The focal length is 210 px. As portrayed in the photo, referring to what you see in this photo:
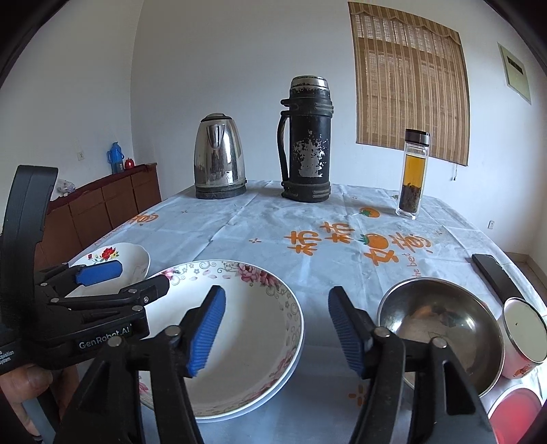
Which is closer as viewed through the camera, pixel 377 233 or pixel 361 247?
pixel 361 247

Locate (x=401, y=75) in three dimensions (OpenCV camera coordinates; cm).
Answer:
(109.6, -139.3, 117.8)

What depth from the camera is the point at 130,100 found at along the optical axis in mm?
1807

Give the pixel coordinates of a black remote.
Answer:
(495, 273)

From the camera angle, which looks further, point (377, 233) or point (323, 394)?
point (377, 233)

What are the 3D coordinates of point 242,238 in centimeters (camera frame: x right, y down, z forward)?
(-5.8, 0.5, 36.5)

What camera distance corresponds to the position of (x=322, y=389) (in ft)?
0.439

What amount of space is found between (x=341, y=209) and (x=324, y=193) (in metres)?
0.074

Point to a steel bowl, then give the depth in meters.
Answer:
(441, 324), 0.135 meters

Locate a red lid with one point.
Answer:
(516,410)

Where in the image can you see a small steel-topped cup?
[523, 337]

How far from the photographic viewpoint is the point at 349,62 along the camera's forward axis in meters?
1.232

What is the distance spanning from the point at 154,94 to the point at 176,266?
259.7 centimetres

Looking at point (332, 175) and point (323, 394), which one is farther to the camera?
point (332, 175)

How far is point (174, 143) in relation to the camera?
1.955m

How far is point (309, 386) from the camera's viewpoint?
13.7 cm

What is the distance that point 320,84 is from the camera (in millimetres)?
412

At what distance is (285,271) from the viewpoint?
0.918 feet

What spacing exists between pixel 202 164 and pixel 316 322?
528 millimetres

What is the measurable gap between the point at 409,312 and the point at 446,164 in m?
2.037

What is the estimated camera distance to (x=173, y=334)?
0.070 m
